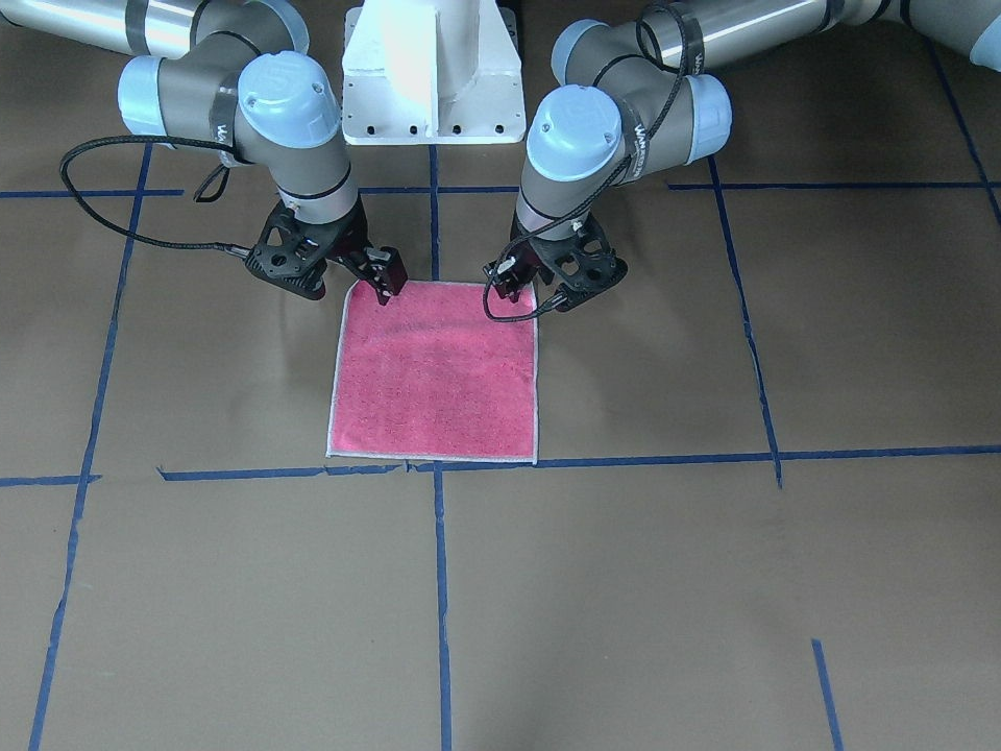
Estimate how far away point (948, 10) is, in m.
0.739
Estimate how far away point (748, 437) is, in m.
0.869
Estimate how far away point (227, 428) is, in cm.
84.5
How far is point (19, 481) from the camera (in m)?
0.807
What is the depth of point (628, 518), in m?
0.816
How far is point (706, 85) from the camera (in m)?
0.660
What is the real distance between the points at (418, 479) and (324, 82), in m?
0.427
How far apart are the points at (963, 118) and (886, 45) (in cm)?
17.0
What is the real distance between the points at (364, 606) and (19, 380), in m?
0.490
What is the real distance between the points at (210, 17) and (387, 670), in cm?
67.3
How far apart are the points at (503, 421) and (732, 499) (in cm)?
27.8
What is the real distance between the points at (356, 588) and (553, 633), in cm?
21.5
